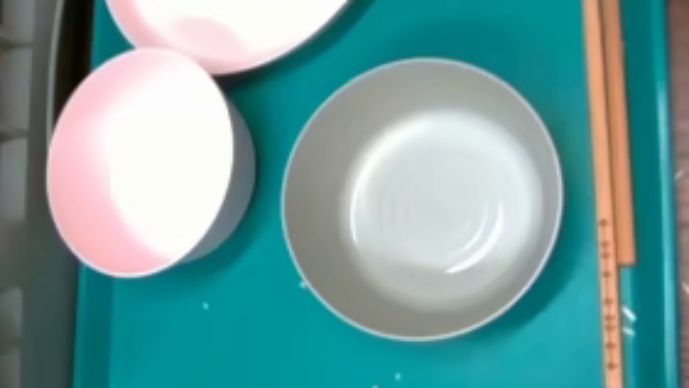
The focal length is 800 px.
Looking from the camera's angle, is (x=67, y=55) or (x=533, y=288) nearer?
(x=533, y=288)

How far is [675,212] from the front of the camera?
34.4 centimetres

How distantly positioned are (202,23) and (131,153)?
3.32 inches

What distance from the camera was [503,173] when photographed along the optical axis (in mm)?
377

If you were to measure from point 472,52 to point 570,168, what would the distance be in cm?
7.2

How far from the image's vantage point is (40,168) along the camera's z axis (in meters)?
0.430

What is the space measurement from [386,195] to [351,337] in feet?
0.234

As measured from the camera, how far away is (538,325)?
1.196 ft

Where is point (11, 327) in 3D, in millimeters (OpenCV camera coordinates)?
(-178, 72, 403)

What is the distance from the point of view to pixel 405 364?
0.382m

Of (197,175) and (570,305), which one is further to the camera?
(197,175)

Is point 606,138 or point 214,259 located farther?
point 214,259

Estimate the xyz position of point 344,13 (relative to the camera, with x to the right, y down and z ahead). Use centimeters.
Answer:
(-0.1, -9.4, 42.1)

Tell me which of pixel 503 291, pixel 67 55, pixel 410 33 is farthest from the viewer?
pixel 67 55

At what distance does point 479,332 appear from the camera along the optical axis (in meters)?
0.373

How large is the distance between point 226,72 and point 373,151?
0.302 ft

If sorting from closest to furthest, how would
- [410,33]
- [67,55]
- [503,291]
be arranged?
[503,291] → [410,33] → [67,55]

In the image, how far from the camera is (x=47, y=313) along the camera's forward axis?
42.4cm

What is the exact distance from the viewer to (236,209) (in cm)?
40.1

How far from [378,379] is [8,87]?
25.6 centimetres

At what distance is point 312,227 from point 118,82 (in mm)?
139

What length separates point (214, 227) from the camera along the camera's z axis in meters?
0.386

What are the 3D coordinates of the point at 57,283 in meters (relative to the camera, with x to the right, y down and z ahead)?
(-0.163, 0.051, 0.432)
